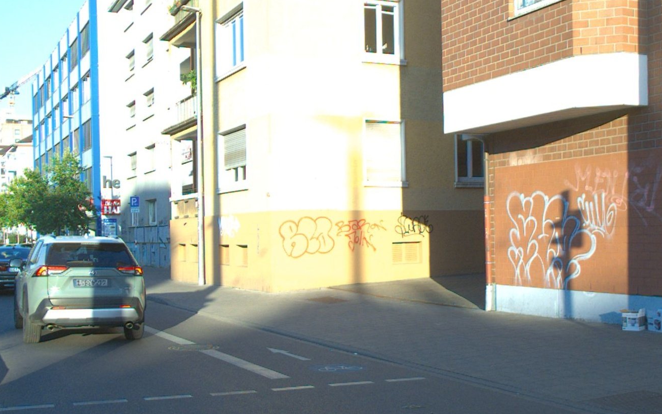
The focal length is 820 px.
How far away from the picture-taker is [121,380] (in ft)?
29.4

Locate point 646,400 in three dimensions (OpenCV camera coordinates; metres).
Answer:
(2.97, 1.74, 7.68)

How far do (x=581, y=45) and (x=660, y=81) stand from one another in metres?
1.28

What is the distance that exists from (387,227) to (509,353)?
1287cm

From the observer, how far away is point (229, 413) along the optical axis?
24.3 feet

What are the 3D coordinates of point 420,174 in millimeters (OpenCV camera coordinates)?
(2634, -898, 24127)

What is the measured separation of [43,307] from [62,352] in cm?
86

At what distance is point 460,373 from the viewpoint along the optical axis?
946 cm

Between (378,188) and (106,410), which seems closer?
(106,410)

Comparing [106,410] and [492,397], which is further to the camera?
[492,397]

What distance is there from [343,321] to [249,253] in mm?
8865

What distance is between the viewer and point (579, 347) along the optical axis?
35.5 ft

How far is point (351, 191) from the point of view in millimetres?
23044

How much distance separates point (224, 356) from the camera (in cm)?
1091

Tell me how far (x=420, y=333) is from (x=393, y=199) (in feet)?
36.0

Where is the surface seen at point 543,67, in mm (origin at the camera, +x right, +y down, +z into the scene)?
(3417, -2138, 13280)

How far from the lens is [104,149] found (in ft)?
188

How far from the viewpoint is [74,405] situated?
7.53 m

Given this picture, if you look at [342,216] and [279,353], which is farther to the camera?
[342,216]

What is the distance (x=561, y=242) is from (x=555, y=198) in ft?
2.46

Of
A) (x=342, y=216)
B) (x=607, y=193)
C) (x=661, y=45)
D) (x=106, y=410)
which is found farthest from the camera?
(x=342, y=216)

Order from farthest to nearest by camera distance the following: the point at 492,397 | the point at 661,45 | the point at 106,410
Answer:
the point at 661,45 > the point at 492,397 > the point at 106,410

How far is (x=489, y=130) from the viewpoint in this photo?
1599cm
